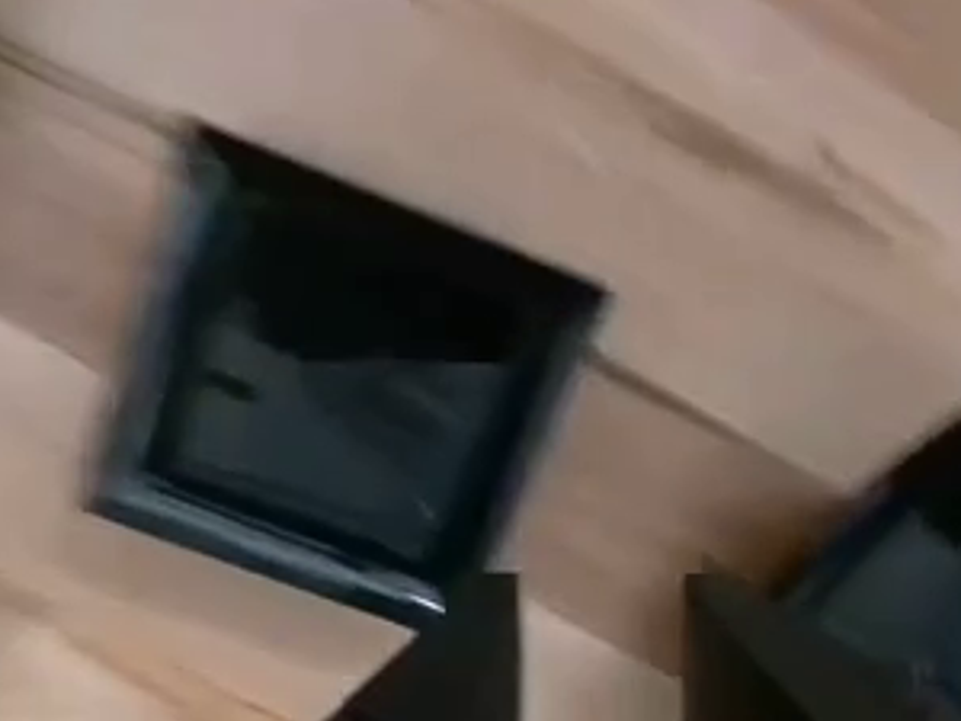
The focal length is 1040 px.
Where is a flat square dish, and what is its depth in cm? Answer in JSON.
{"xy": [337, 405], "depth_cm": 16.2}
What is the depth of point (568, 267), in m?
0.161
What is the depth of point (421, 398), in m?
0.161
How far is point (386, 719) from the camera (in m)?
0.072
